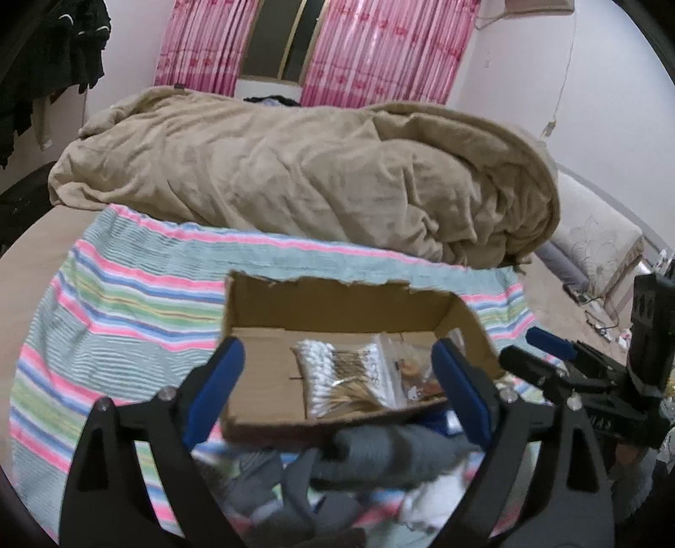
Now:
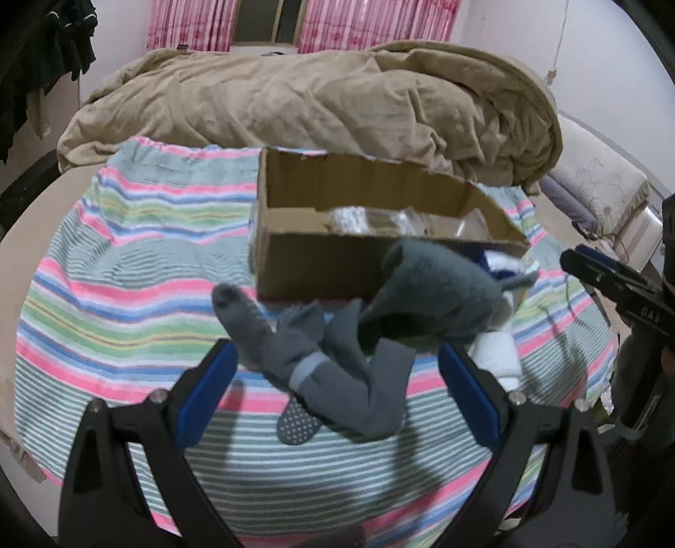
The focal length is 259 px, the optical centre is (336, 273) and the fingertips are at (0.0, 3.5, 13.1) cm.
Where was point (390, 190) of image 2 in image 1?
[365, 308]
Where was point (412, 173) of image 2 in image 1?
[392, 293]
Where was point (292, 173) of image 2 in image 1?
[261, 297]
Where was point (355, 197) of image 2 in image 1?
[327, 317]
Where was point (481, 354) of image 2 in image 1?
[424, 500]
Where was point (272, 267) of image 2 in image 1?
[235, 419]
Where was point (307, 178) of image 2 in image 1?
[276, 300]
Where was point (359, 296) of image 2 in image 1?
[316, 446]
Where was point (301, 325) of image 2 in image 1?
[259, 474]
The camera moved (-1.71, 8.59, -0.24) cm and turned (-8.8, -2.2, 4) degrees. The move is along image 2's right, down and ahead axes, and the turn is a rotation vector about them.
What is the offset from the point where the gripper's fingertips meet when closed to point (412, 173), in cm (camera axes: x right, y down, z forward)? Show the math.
Same point in image 1: (392, 293)
Lens distortion: too large to triangulate
Estimated depth: about 26.1 cm
Right of the camera: about 8.4 cm
Down from the camera: about -11.0 cm
From the fingertips = (right, down, depth) - fingertips = (8.4, -11.0, 26.1) - (0.0, 3.5, 13.1) = (8.4, -14.5, 13.0) cm
Between the fingers? no
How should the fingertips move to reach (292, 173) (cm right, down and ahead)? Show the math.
Same point in image 1: (261, 297)
Lens distortion: too large to triangulate
Estimated depth: about 23.0 cm
Right of the camera: about -4.1 cm
Down from the camera: about -9.5 cm
From the fingertips = (right, down, depth) - fingertips = (-4.1, -9.5, 23.0) - (0.0, 3.5, 13.1) = (-4.1, -13.0, 9.9) cm
Between the fingers? no
